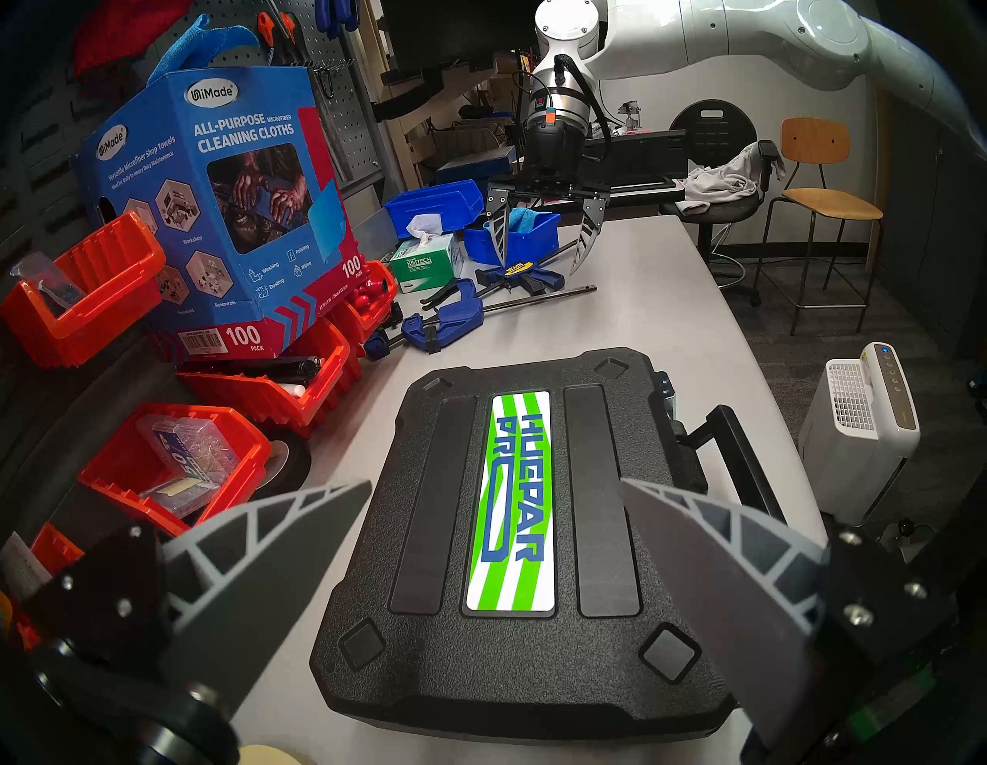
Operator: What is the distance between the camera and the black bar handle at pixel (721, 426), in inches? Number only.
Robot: 9.8
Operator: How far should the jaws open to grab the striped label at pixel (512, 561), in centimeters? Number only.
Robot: 4.4
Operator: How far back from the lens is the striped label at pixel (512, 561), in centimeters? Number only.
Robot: 18.8
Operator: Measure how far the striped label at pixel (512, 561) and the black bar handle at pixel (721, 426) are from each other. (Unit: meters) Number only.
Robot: 0.172
